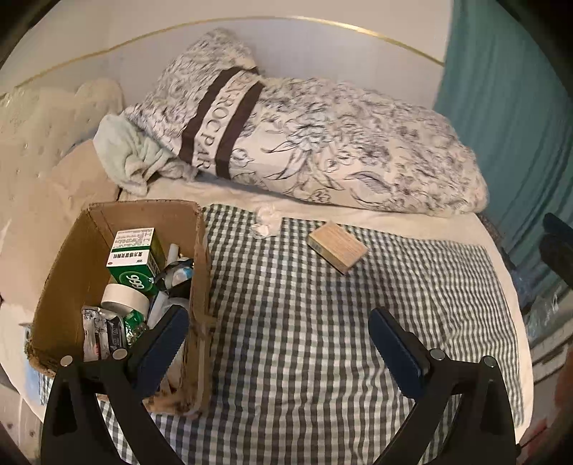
Checking: how far is the point at column 254, row 258 from my camera right now (millimeters)?
420 mm
Next: the point at column 188, row 138 or the point at column 219, row 328, which is closer to the camera?
the point at column 219, row 328
Range to the pale tan rectangular block near column 337, row 247 (millimeters)?
418 mm
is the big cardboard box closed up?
No, its top is open and you can see the items inside.
Guess how far the point at column 257, row 321 is from the lens. (in millimeters)
336 mm
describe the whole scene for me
A bed is covered with a dark-and-white checked cloth, with patterned pillows or bedding piled at the back and a teal curtain on the right. An open cardboard box holding a green and white carton, a white-lidded container and other small items sits on the left. A tan block and a small white scrap lie on the cloth, and black gripper fingers reach in from the bottom.
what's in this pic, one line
A robot gripper's view of a bed with a checked cover, an open cardboard box of assorted items on the left and a small tan block lying on the cloth.
